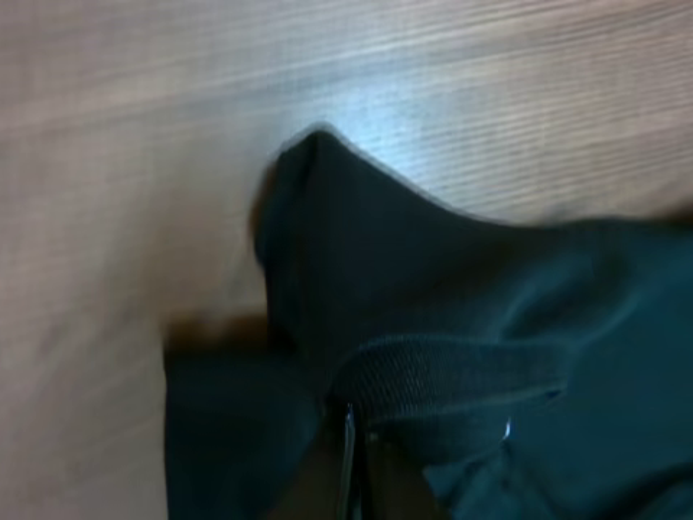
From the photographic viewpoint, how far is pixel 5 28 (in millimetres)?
207

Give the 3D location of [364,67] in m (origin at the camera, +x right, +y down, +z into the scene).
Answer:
(0.009, -0.094, 0.229)

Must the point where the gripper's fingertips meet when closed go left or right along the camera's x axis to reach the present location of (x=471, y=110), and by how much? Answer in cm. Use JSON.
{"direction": "right", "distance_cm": 6.2}

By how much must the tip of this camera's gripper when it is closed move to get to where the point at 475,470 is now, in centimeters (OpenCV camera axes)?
(7.2, 8.6, 16.9)

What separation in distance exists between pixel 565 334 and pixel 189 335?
191mm

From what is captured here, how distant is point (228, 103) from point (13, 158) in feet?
0.324

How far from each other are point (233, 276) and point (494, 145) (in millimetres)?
150

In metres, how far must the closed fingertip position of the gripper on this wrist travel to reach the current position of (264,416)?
0.141

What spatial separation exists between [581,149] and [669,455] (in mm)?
196

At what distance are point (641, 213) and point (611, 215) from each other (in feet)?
0.063

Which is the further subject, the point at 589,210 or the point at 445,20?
the point at 589,210

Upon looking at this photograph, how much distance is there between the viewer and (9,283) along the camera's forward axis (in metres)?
0.221

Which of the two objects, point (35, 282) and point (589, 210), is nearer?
point (35, 282)

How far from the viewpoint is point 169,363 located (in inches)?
9.11

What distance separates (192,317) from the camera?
0.234 metres

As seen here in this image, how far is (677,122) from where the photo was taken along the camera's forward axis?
0.256 metres

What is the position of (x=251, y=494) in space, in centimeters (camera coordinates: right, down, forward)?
(-4.7, 11.7, 23.3)

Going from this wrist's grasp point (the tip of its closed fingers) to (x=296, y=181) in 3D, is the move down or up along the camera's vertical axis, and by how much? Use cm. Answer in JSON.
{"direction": "up", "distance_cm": 7.3}

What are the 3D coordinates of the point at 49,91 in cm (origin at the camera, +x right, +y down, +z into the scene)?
(-13.3, -7.5, 21.3)

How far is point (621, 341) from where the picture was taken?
10.26 inches

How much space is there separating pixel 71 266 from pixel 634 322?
297mm

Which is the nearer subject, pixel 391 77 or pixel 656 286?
pixel 391 77

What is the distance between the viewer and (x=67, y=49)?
0.694 feet

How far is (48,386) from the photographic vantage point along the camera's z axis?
23.0cm

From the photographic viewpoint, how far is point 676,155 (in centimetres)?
25.8
